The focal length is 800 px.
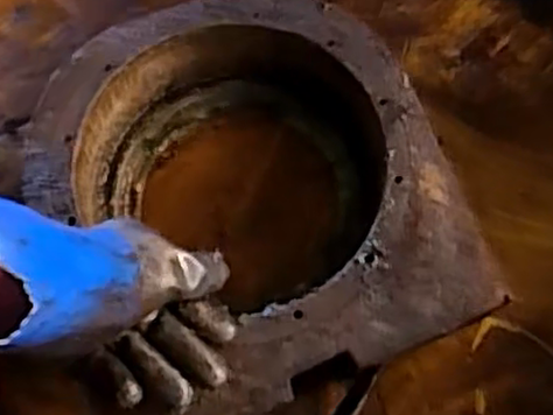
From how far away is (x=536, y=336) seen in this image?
654 mm

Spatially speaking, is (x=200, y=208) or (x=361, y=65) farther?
(x=200, y=208)

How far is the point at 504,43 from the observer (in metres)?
0.735

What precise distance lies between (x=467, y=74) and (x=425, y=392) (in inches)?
11.42

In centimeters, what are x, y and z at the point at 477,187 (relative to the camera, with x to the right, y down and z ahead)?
(17.9, -1.8, 70.0)

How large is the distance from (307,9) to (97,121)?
0.183 metres

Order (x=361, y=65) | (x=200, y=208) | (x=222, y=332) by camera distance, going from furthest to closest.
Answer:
(x=200, y=208) > (x=361, y=65) > (x=222, y=332)

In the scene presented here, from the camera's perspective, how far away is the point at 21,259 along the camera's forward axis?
39.6cm

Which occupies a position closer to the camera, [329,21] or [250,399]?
[250,399]

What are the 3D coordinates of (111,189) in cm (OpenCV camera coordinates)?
(-13.8, -1.6, 67.5)

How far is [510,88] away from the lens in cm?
72.6

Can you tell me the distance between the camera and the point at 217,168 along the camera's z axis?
2.328 feet

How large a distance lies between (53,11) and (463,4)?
0.392 m

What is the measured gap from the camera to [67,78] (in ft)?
1.958

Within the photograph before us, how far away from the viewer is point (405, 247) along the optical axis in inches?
22.04

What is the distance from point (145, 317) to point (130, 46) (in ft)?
0.697

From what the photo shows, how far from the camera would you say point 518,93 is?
0.724m

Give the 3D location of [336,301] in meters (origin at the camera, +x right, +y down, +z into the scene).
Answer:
(0.042, 0.064, 0.553)

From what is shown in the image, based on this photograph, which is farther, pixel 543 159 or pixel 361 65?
pixel 543 159

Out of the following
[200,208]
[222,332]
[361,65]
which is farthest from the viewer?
[200,208]

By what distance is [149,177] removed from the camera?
0.702m

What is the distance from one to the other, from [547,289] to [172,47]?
0.370m

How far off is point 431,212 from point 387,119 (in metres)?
0.079
